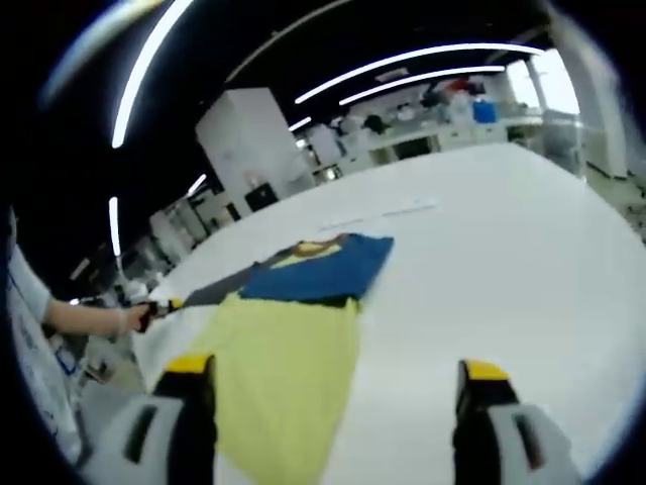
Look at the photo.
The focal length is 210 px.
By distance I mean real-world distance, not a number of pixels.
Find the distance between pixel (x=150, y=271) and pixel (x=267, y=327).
6.03 metres.
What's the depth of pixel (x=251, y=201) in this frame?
2.69 metres.
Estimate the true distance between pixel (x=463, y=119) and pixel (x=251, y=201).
2.83 metres.
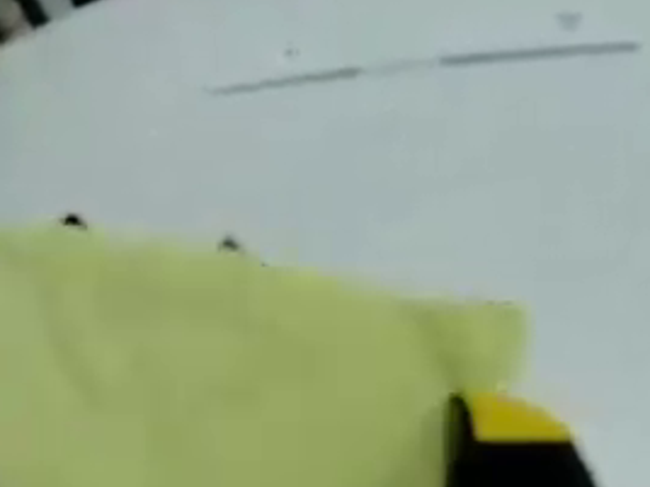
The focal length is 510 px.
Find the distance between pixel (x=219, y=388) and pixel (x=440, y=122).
0.16 metres.
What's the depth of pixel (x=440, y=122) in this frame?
0.24 metres.
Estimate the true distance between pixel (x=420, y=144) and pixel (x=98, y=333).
0.17 metres.
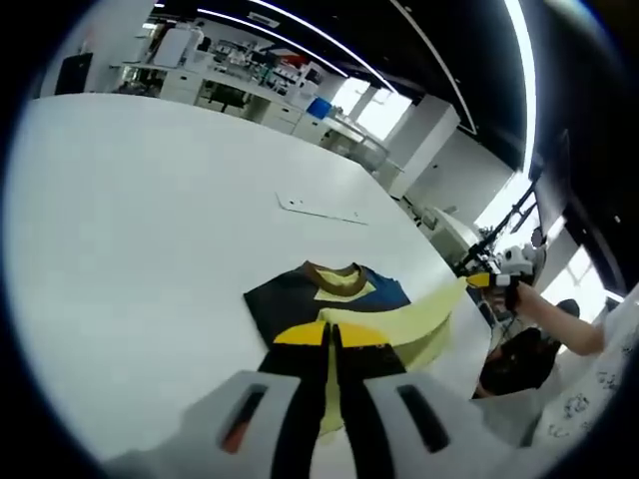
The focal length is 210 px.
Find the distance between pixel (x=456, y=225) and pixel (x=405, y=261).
2.33 metres.
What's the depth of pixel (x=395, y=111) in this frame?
5.05 metres.
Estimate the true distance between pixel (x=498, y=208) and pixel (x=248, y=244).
5.14 metres.
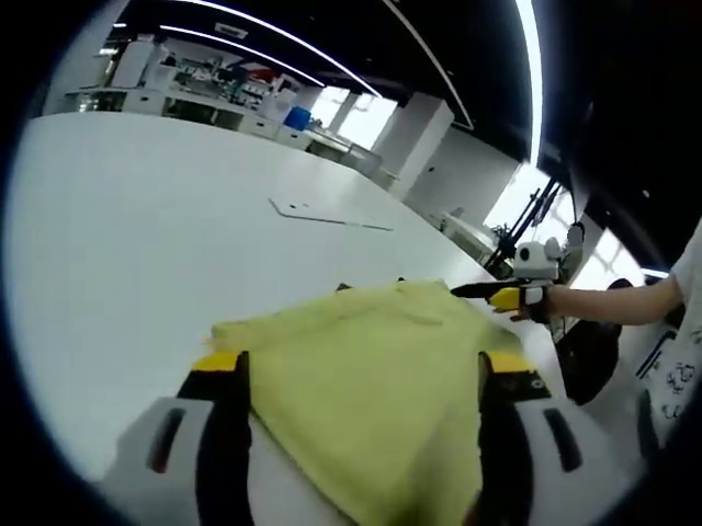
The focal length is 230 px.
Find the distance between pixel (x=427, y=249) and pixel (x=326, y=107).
7.05 metres.
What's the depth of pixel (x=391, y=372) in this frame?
0.17 metres.
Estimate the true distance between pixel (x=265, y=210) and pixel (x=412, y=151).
4.32 metres.
